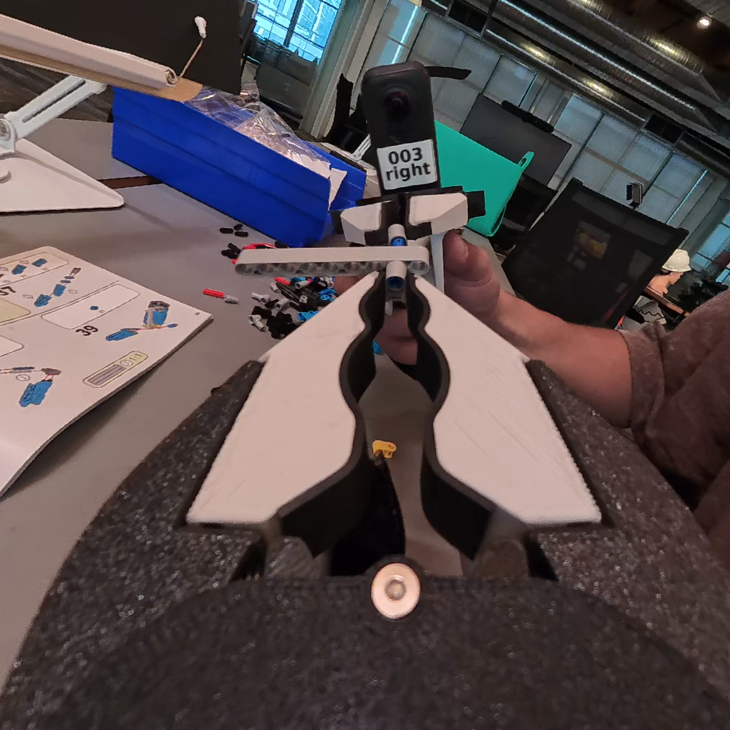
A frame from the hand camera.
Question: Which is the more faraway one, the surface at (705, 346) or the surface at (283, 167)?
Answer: surface at (283, 167)

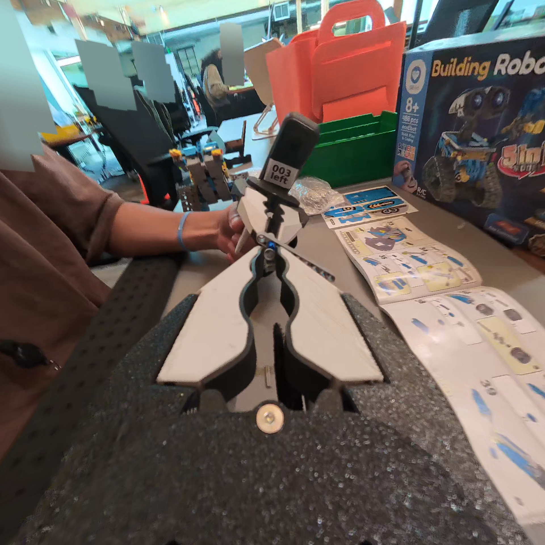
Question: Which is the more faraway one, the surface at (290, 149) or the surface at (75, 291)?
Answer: surface at (75, 291)

